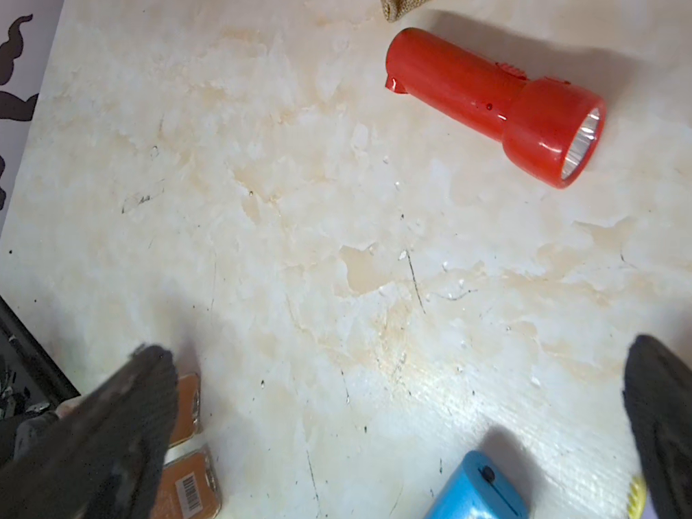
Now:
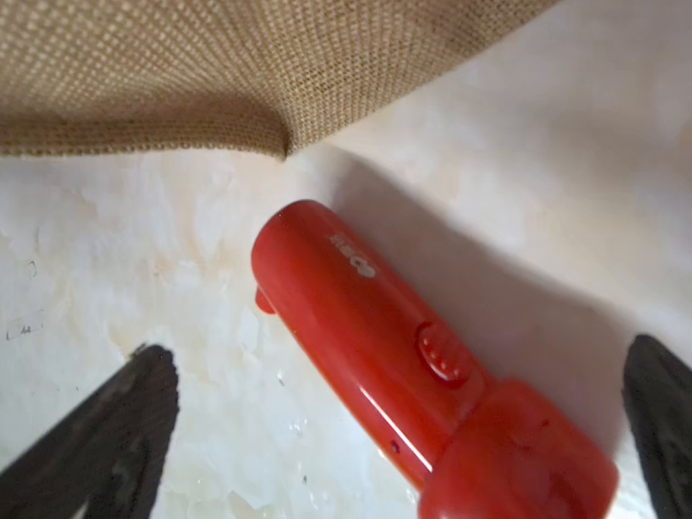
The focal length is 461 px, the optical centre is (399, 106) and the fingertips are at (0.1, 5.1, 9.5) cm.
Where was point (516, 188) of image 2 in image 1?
[546, 8]
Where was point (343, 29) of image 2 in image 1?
out of view
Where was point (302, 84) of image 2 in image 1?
out of view
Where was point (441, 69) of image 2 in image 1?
out of view
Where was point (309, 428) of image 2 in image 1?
[405, 183]
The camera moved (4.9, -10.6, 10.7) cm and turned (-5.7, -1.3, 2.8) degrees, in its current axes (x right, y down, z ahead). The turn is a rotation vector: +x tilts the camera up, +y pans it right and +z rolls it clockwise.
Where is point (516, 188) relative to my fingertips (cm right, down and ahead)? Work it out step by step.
In image 1: (546, 8)
Lens distortion: small
With the camera's turn undone = (546, 8) rotated by (5.7, 1.3, -2.8) degrees = (556, -50)
Parallax in y = -50 - 188 = -238 px
Pixels from centre = -50 - 106 = -156 px
Depth = (focal length × move down - pixels from centre × move ahead) / parallax = (461 × (-10.6) - (-156) × 10.7) / (-238) = (-4886.6 - (-1669.2)) / (-238) = -3217.4 / (-238) = 13.5 cm
Right of the camera ≈ 3.4 cm
Down from the camera ≈ 2.2 cm
From the fingertips = (right, down, depth) - fingertips = (3.4, 2.2, 13.5) - (0.1, 5.1, 9.5) = (3.3, -2.9, 4.0) cm
Between the fingers? no
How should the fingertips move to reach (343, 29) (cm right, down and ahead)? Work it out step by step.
In image 1: out of view, so can't triangulate
Depth ≈ 12.4 cm
Right of the camera ≈ -1.5 cm
Down from the camera ≈ -1.9 cm
From the fingertips = (right, down, depth) - fingertips = (-1.5, -1.9, 12.4) - (0.1, 5.1, 9.5) = (-1.6, -7.0, 2.9) cm
Between the fingers? no
